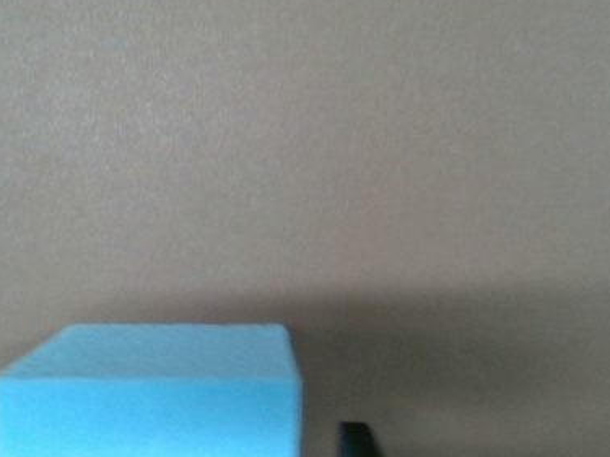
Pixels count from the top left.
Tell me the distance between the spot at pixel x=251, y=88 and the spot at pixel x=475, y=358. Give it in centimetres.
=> That's roughly 9.8 cm.
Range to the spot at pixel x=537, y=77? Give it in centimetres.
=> It's 18.3 cm away.
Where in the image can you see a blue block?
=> x=142, y=449
